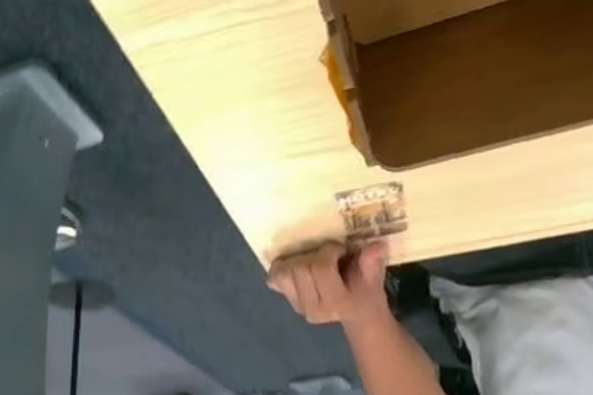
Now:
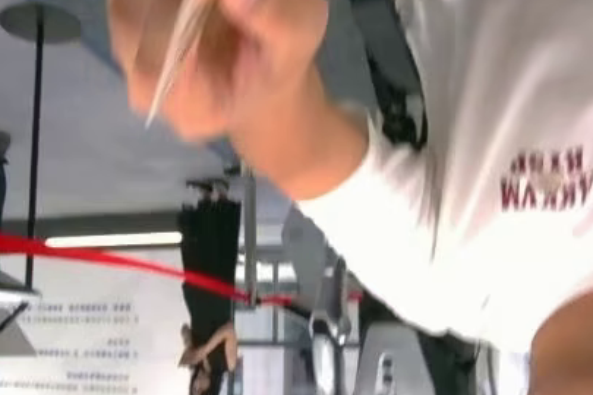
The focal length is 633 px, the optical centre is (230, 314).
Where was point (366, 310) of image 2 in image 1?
out of view
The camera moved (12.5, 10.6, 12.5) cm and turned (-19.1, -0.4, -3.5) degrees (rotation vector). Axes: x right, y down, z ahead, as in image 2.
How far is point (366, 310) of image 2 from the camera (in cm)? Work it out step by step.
In image 1: out of view, so can't triangulate
Estimated depth ≈ 166.9 cm
